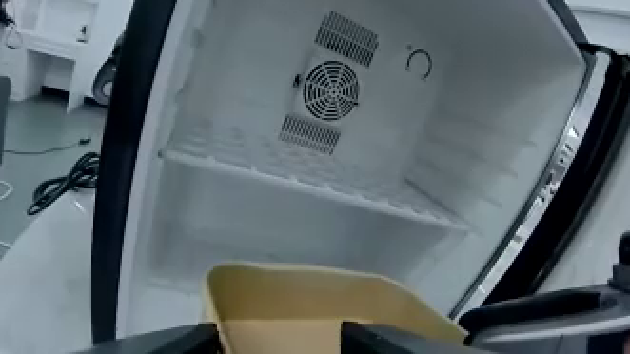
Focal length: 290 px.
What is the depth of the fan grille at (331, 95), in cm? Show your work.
Physical size ≈ 7.9 cm
Endpoints: (331, 61), (331, 120)
Size in the image = 120 − 61 = 59 px
Depth = focal length × physical size / size in the image = 290 × 7.9 / 59 = 38.8 cm
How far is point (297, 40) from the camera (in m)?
0.344
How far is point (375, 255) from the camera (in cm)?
45.9
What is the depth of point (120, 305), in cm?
20.2
